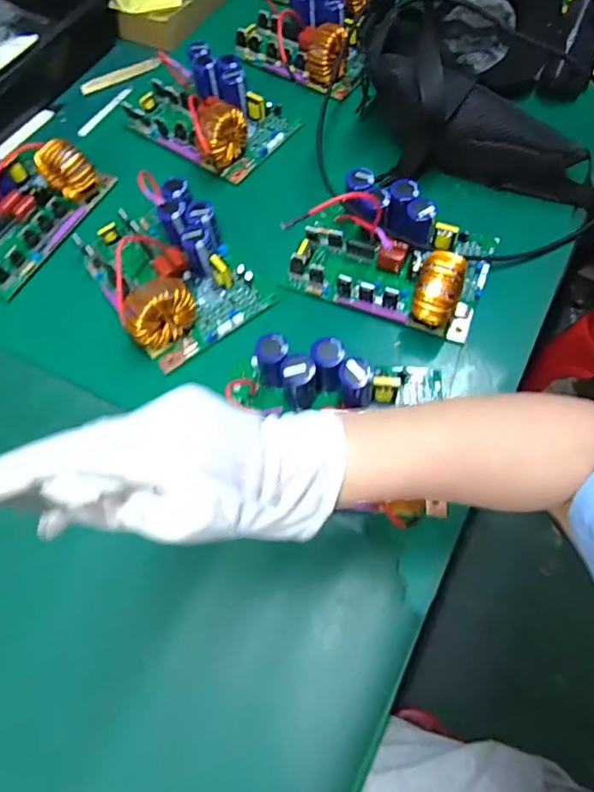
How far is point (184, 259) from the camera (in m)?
0.493
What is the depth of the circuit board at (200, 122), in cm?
63.4
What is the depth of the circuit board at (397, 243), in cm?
51.8
